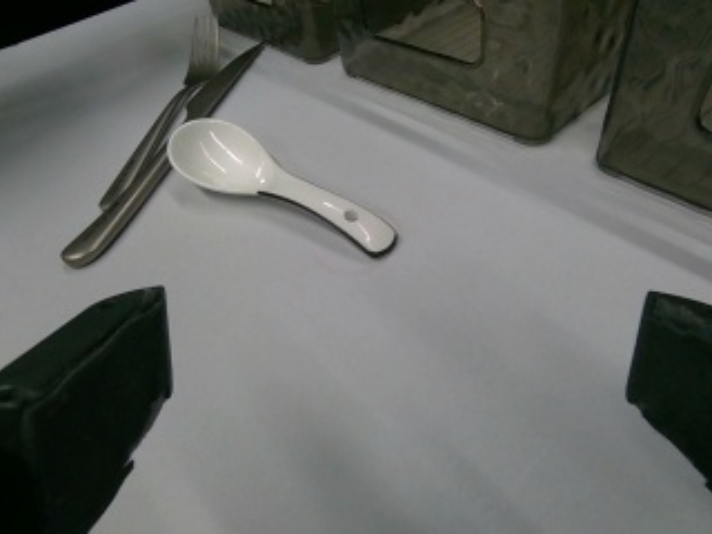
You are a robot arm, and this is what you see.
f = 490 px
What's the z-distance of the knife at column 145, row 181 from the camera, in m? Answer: 0.258
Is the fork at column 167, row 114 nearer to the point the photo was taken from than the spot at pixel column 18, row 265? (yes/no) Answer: No
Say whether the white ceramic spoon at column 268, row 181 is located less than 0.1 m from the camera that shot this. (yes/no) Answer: No
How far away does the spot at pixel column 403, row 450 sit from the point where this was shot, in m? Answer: 0.144
